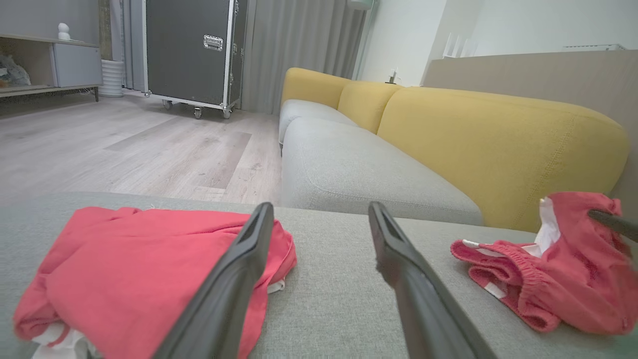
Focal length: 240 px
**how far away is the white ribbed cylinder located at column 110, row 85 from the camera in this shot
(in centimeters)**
235.5 centimeters

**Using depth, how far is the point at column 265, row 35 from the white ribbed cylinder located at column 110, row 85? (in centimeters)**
182.2 centimeters

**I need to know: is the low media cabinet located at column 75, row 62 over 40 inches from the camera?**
yep

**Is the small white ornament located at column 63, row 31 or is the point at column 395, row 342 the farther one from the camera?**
the small white ornament located at column 63, row 31

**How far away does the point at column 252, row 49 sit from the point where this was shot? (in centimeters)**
310.1 centimeters

